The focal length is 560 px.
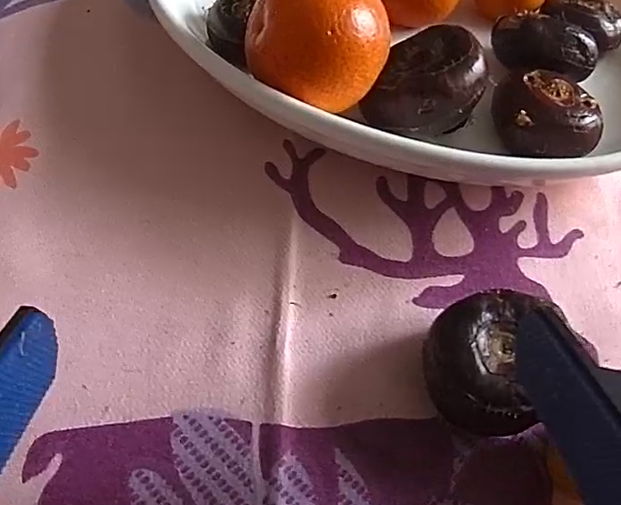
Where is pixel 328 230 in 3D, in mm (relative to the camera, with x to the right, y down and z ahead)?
(6, -7, 174)

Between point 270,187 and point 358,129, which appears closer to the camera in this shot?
point 358,129

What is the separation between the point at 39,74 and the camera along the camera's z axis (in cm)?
19.9

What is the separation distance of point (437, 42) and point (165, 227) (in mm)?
106

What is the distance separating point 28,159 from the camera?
17.7cm

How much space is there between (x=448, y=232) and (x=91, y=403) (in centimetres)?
11.9

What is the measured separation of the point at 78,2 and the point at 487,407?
23.7 cm

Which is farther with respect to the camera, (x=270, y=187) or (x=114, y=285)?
(x=270, y=187)

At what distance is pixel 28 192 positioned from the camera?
170 millimetres

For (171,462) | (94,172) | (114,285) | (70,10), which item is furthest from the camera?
(70,10)

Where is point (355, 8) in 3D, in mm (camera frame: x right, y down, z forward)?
(13, -67, 145)

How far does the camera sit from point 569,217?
0.186 metres

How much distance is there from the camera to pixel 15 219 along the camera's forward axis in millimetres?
164

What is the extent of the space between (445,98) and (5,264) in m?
0.145

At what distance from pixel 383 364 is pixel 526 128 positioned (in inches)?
3.49

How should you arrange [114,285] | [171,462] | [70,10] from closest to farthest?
[171,462] < [114,285] < [70,10]

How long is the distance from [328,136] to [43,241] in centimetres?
9.4

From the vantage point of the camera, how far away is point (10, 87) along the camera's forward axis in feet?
0.638

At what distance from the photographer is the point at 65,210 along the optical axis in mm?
168

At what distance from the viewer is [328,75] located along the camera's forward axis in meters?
0.150

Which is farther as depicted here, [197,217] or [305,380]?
[197,217]

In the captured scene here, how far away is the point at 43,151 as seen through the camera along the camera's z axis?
0.179 m

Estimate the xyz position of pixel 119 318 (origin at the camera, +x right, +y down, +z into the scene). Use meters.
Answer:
(-0.053, 0.020, 0.152)
